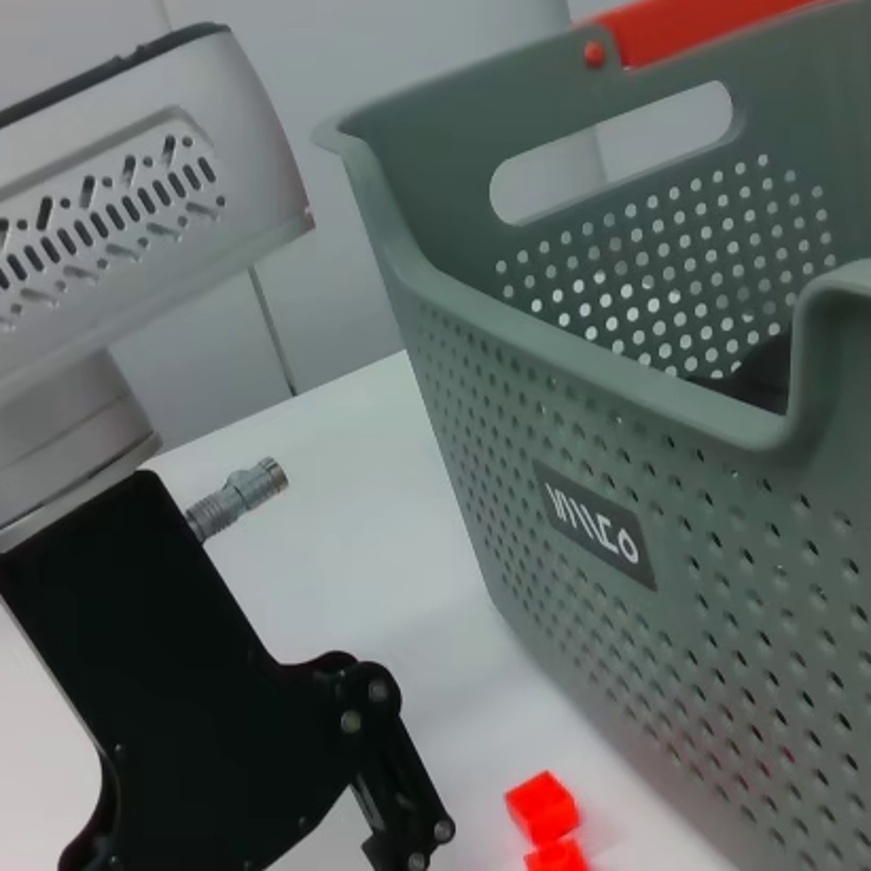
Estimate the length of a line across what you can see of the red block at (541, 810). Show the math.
Physical span ≈ 1.7 cm
Endpoints: (517, 825), (568, 795)
Span in the image = √((568 - 517)² + (825 - 795)²) = 59 px
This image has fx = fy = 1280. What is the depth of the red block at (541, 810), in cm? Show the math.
Distance from the camera = focal length · physical span / span in the image = 1280 · 1.7 / 59 = 36.9 cm
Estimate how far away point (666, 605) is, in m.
0.305
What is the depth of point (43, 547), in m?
0.269
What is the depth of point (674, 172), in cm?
50.1
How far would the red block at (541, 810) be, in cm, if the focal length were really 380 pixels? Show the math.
Distance from the camera = focal length · physical span / span in the image = 380 · 1.7 / 59 = 10.9 cm
